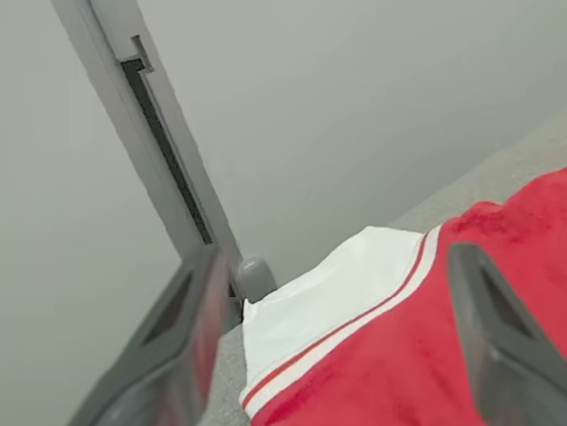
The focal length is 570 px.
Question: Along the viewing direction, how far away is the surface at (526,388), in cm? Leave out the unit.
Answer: 7.5

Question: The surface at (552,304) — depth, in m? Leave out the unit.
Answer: 0.248

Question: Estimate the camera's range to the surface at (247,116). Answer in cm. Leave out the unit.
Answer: 58.7

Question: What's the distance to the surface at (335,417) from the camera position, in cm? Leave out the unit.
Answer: 23.7

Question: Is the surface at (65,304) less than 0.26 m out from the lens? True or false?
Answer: false

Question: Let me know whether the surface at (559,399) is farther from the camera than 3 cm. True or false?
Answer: true

